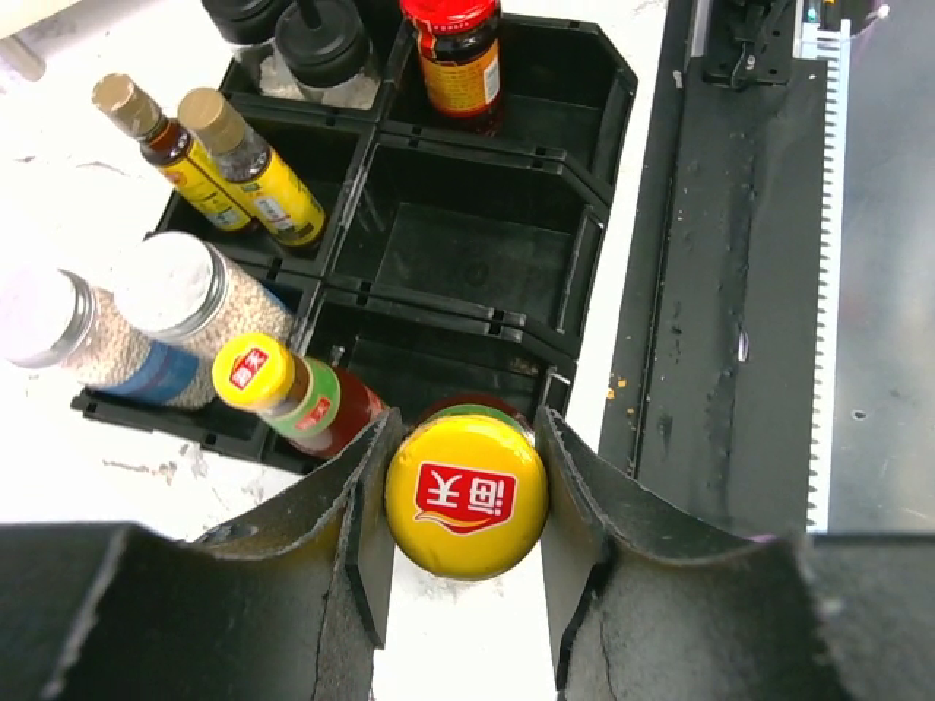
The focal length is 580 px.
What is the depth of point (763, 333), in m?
0.420
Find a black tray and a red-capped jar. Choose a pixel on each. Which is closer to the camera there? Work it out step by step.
Black tray: pixel (482, 234), depth: about 46.2 cm
Red-capped jar: pixel (459, 47), depth: about 37.6 cm
Comparison: 37.6 < 46.2
Closer to the camera: red-capped jar
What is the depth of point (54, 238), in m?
0.499
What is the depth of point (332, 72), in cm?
39.4
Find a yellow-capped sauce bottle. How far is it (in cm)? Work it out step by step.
Pixel: (284, 205)
Edges: (233, 184), (273, 151)
Size in pixels = sqrt((273 - 233)^2 + (184 - 151)^2) = 52 px
Real size: about 3.4 cm
Depth = focal length * real size / size in pixels = 580 * 3.4 / 52 = 37.9 cm
